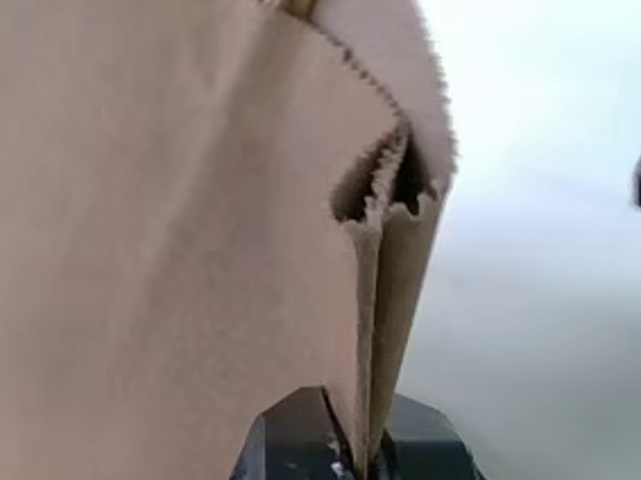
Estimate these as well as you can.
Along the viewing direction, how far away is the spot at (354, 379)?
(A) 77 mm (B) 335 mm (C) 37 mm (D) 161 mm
(A) 77 mm
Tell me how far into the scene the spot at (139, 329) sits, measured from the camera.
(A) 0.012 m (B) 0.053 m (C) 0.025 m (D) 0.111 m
(D) 0.111 m
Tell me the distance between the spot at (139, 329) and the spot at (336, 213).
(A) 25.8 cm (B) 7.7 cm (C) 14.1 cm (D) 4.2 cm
(D) 4.2 cm
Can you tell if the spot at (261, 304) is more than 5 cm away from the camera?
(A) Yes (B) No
(A) Yes
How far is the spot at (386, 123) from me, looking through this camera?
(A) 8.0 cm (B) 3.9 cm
(A) 8.0 cm
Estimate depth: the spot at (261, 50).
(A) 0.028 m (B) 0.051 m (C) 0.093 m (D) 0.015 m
(C) 0.093 m
